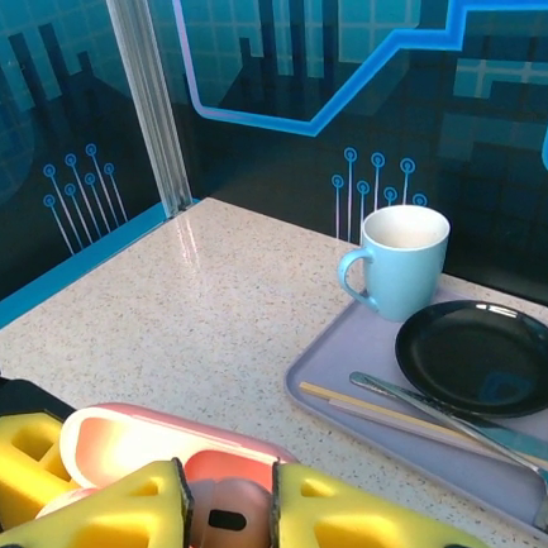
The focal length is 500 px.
Operator: To put the black plate @ (482, 357) where the grey tray @ (358, 341) is, should it go right or left in the photo?
Robot: left
Operator: Is the light blue mug more than 0.065 m wide? (Y/N)
Robot: Y
Operator: Would the light blue mug need to be nudged right or left to be horizontally centred in the image?
Robot: left
Operator: In the image, going from the light blue mug to the grey tray @ (358, 341), is the direction up or down?
Robot: down
Operator: To land on the black plate @ (482, 357), should the light blue mug move up or down on screen?
Robot: down
